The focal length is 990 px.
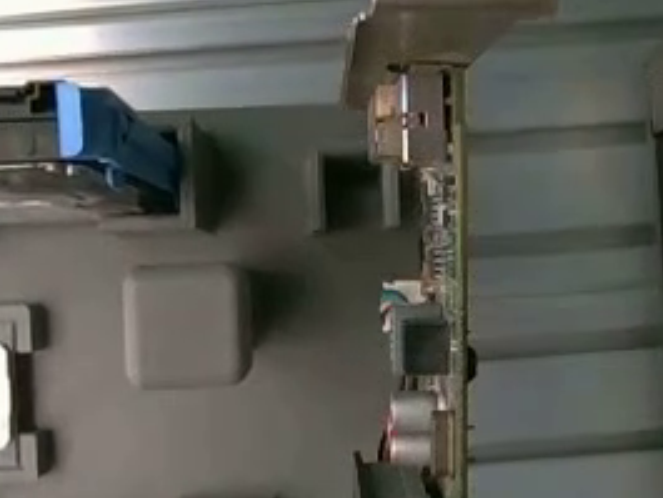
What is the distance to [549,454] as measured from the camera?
0.38 m

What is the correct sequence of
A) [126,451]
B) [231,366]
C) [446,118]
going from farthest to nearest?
[126,451] > [231,366] > [446,118]

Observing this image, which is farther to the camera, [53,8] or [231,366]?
[53,8]

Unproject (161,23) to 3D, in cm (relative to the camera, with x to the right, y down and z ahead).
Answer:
(-6.5, -8.6, 38.3)

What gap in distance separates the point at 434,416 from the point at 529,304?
0.23 meters

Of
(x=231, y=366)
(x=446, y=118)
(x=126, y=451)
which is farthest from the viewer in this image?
(x=126, y=451)

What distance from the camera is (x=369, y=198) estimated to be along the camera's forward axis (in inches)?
13.86

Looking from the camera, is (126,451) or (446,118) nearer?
(446,118)

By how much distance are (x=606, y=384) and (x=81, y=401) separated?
7.92 inches

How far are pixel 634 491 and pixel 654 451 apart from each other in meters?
0.02

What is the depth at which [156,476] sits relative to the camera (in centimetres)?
37.4

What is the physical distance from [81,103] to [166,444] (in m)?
0.19

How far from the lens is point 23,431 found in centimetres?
36.8

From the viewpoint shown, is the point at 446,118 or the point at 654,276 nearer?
the point at 446,118

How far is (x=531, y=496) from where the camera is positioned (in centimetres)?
37.5

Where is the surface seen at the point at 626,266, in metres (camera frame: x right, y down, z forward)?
(0.114, 0.007, 0.377)

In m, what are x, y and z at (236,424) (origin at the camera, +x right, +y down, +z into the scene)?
(-0.036, 0.067, 0.375)

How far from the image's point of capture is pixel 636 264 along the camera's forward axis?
0.38 metres

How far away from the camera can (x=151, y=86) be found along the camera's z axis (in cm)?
38.3

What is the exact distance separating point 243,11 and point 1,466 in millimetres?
193

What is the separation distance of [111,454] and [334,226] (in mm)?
122

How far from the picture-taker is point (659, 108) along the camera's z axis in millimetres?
355

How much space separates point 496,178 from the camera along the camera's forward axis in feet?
1.24
